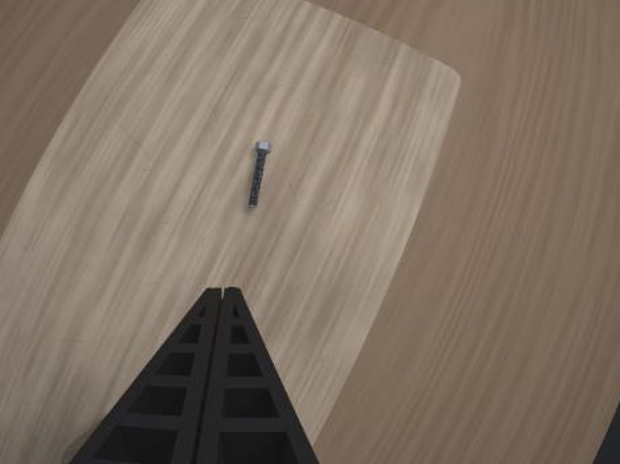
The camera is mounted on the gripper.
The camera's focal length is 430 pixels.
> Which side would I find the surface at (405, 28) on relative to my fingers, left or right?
right
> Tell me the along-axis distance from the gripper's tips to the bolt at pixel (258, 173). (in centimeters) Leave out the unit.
12.3
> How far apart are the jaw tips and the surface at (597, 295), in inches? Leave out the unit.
10.3
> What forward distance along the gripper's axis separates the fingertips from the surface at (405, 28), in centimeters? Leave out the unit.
18.9
